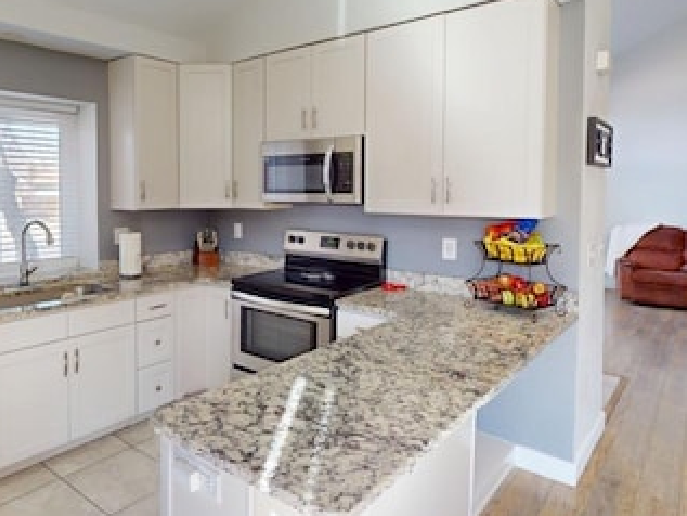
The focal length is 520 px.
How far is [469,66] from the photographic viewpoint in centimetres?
264

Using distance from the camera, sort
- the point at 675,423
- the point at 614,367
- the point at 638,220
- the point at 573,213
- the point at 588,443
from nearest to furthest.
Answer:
the point at 573,213, the point at 588,443, the point at 675,423, the point at 614,367, the point at 638,220

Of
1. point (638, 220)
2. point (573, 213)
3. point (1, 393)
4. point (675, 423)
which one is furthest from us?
point (638, 220)

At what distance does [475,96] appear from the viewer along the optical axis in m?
2.65

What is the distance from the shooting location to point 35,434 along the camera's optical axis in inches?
98.2

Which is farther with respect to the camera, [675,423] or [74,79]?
[675,423]

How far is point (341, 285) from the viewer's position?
321 centimetres

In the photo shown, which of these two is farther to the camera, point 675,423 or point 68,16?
point 675,423

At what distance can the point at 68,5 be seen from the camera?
2653 mm

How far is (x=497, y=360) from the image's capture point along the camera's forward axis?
2002 mm

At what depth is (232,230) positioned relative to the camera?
13.2 feet

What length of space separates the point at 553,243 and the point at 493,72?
2.96 ft

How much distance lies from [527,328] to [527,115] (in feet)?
3.10

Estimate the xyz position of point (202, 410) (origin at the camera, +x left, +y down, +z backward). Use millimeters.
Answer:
(390, 407, -1380)

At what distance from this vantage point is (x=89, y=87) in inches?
124

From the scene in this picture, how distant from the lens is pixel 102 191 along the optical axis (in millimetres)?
3311

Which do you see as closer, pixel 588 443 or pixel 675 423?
pixel 588 443

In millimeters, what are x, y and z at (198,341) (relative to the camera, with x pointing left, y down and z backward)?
(990, 550, -3368)

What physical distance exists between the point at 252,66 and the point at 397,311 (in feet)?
6.21

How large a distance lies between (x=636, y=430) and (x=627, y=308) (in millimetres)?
3886

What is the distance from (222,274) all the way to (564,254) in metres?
2.10

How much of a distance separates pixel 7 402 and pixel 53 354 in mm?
305

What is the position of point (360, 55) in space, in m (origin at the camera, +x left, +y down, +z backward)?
(-0.07, -1.16, -2.94)
